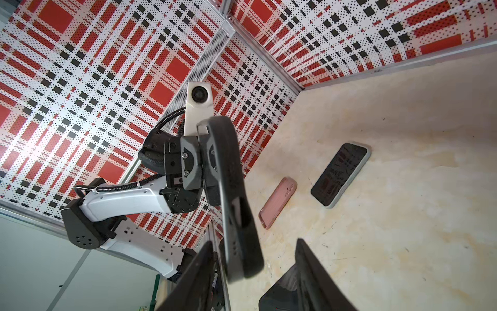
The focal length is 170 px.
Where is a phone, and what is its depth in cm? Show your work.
Pixel: (349, 160)
Edges: (329, 163), (352, 180)
Size in pixels = sqrt((352 - 329)^2 + (180 - 163)^2) = 29 px
Actual size: about 6.7 cm
Depth = focal length * actual size / size in pixels = 170 * 6.7 / 29 = 39.3 cm
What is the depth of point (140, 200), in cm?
35.6
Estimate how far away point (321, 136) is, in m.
0.527
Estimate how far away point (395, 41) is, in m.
0.442
